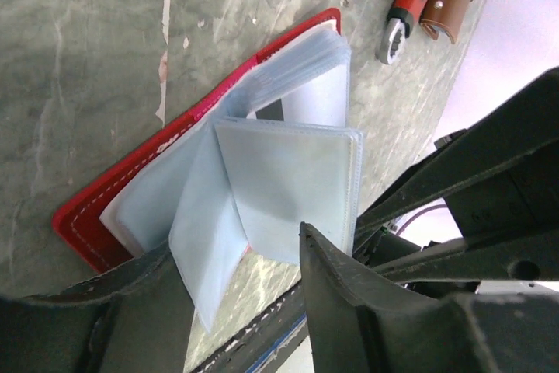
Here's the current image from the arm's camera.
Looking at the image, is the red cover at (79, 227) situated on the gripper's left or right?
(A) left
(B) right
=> (A) left
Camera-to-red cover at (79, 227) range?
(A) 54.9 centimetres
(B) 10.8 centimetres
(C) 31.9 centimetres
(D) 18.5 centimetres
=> (B) 10.8 centimetres
